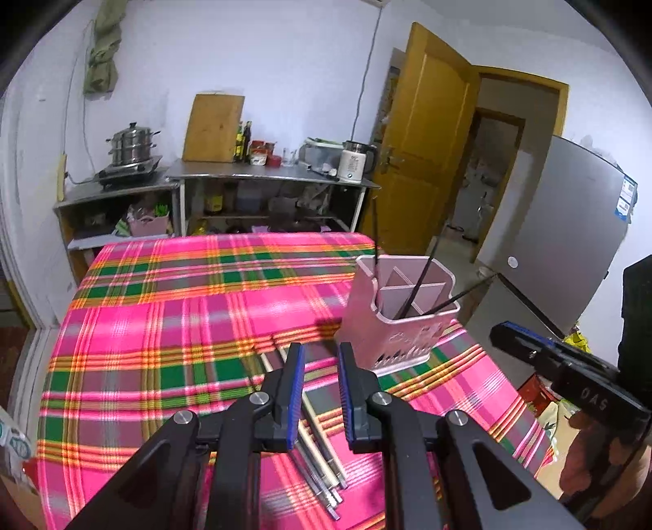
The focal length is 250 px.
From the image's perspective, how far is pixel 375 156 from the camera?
129.4 cm

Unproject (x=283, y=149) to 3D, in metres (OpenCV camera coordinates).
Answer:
(-0.255, -0.878, 1.440)

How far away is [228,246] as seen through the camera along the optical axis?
1.796 ft

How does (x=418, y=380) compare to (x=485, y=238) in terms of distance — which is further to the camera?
(x=485, y=238)

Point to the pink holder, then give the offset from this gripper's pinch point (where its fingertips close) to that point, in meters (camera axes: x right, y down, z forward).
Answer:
[401, 326], offset (0.093, 0.015, 0.154)

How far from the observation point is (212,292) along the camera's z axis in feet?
1.341

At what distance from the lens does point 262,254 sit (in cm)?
55.0

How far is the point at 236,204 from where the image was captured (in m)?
1.452

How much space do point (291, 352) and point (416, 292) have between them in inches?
10.09

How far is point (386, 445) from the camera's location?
61 mm

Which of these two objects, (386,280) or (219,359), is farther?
(386,280)

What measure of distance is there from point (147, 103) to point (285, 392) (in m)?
1.729

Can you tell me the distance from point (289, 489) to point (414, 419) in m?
0.219

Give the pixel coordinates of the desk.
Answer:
(163, 326)

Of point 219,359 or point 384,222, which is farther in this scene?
point 384,222

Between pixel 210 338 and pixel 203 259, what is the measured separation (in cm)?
22.6

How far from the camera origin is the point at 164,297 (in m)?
0.371

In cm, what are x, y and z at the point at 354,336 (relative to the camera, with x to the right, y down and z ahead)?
(4.3, 7.1, 33.8)

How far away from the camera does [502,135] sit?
216.9 cm
